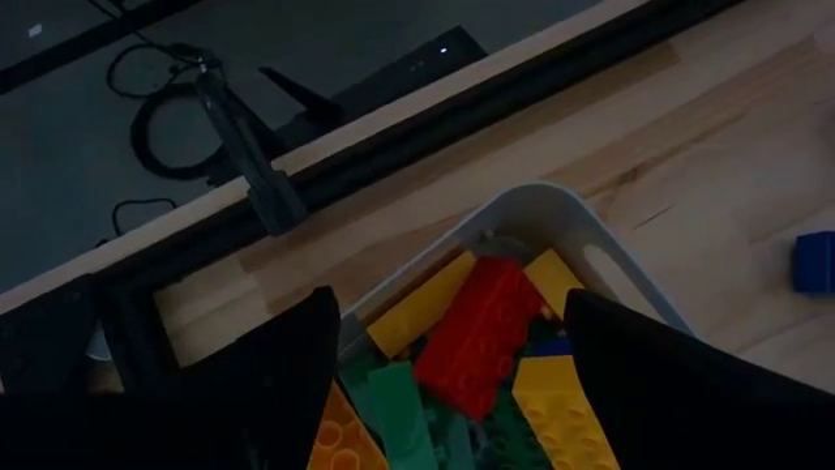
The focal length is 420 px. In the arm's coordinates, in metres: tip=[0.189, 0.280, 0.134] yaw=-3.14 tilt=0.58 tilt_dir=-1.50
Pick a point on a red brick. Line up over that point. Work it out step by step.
Red brick: pixel (482, 334)
Where the gripper would land: (452, 322)
Gap right in the image: about 0.012 m
Gap up in the image: about -0.005 m
Image right, in the arm's axes = (cos(yaw), sin(yaw)) = (cos(-3.14), sin(-3.14)) = (-1.000, -0.002)
Image up, in the arm's axes = (-sin(yaw), cos(yaw)) = (0.002, -1.000)
Move = gap right * image right + gap up * image up = 0.012 * (-1.000, -0.002) + (-0.005) * (0.002, -1.000) = (-0.012, 0.005) m
New position = tip + move = (0.189, 0.280) + (-0.012, 0.005) = (0.177, 0.285) m
Distance to move = sqrt((-0.012)^2 + 0.005^2) = 0.013 m
Lined up already (within 0.02 m)? 0.013 < 0.02, so yes
